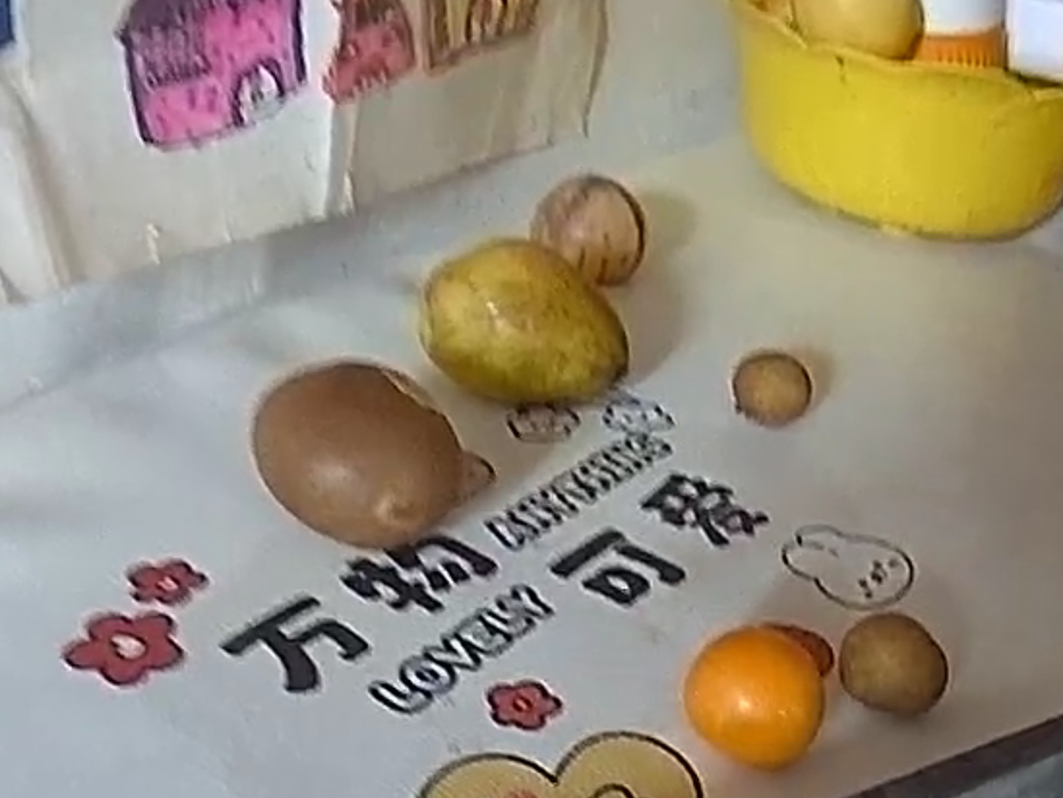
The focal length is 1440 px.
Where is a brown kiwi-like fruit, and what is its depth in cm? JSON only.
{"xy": [355, 446], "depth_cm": 39.5}
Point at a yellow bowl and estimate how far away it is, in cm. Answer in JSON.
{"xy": [916, 136], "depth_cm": 60.5}
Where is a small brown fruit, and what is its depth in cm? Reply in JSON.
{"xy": [891, 659], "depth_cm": 36.9}
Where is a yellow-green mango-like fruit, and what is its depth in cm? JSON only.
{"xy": [519, 320], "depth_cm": 47.0}
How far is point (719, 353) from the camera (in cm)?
54.8
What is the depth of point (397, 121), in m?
0.55
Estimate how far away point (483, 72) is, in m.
0.58
